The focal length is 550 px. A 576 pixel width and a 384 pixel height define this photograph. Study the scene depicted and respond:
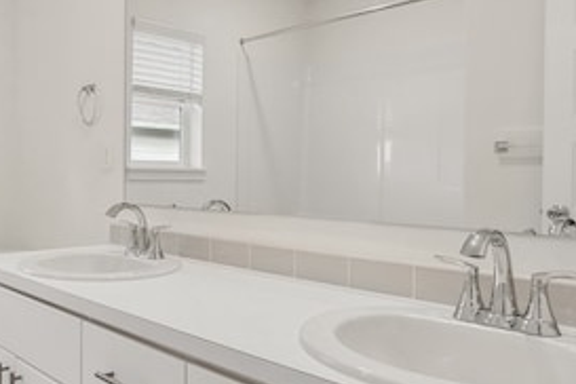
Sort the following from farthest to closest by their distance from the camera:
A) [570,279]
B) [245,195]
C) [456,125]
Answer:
[245,195] > [456,125] > [570,279]

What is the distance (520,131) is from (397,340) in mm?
480

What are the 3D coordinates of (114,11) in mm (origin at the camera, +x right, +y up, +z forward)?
(-655, 684, 1951)

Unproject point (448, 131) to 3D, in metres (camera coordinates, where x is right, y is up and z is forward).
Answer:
(0.32, 0.13, 1.33)

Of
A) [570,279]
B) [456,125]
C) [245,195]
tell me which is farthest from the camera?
[245,195]

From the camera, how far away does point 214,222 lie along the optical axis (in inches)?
68.8

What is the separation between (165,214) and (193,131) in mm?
314

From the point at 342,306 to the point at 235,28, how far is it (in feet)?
2.90

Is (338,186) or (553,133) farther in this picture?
(338,186)

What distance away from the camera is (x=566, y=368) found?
1.01 metres

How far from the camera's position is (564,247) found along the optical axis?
120 cm

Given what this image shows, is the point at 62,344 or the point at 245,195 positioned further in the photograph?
the point at 245,195

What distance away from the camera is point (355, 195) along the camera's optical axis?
1.45 metres

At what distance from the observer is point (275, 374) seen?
32.3 inches

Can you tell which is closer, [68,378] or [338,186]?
[68,378]

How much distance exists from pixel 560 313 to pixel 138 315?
0.77m

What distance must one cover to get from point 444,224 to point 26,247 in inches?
76.0

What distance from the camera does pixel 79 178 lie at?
7.02 ft

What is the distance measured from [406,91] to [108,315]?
0.85 meters

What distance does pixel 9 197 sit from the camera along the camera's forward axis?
2492 millimetres

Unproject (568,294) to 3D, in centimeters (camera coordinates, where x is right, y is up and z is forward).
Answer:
(47, -18, 116)

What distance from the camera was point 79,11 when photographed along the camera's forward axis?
6.92 ft

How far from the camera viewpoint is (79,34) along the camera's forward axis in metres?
2.12
